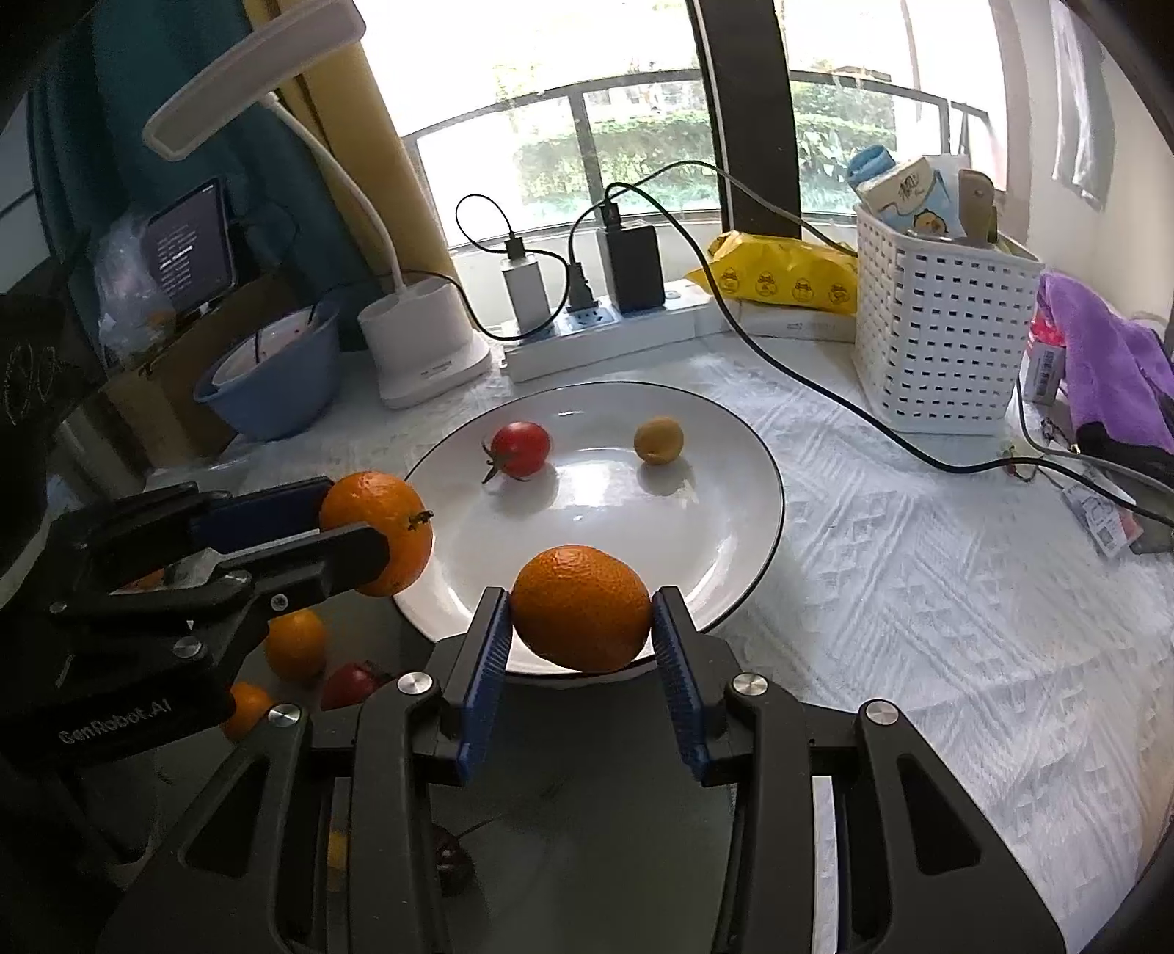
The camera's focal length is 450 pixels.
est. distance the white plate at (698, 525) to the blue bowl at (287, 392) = 33 cm
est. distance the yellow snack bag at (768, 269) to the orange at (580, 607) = 29 cm
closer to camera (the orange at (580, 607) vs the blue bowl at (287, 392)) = the orange
